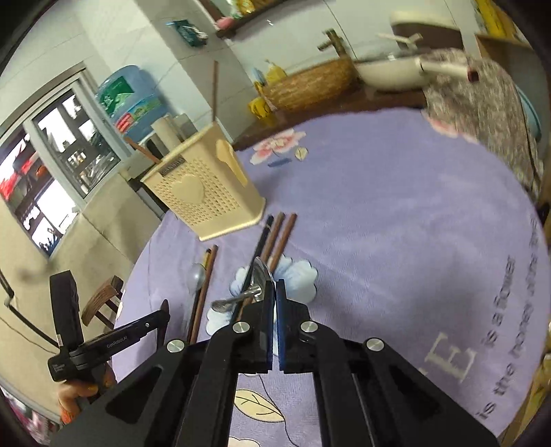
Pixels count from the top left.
For this image, determine the depth of the spot at [292, 357]. (Unit: centimetres)
Answer:
6.5 centimetres.
nearer the camera? the spot at [205, 253] or the blue bottle located at [129, 100]
Answer:
The spot at [205, 253].
Would you say the spot at [109, 316] sits under 200 centimetres away from the camera? Reply YES or NO.
Answer:
YES.
Could you estimate how far the spot at [219, 222] is from the camera in centimetres?
Answer:
32.9 centimetres.
The spot at [249, 272] closer than the spot at [341, 311]? Reply YES or NO.
Answer:
NO.
Less than 10 centimetres between the lens and the spot at [304, 260]? Reply YES or NO.
Answer:
NO.
What is the distance between the blue bottle located at [129, 100] and the spot at [205, 253], measured point to point in centimetres?
Answer:
85.6 centimetres.
